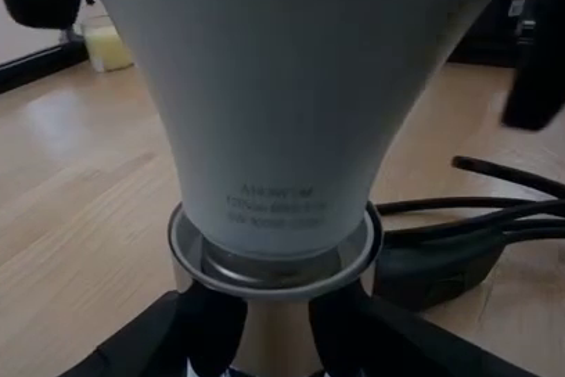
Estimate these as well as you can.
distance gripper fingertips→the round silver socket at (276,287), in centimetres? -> ~3.3 centimetres
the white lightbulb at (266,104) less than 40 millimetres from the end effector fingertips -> no
